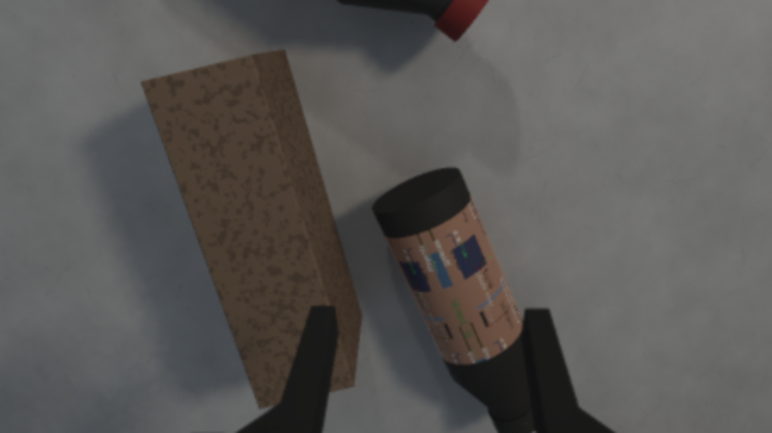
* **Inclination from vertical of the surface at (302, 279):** 90 degrees
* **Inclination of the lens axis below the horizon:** 71 degrees
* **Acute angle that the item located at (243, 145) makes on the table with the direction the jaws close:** 77 degrees
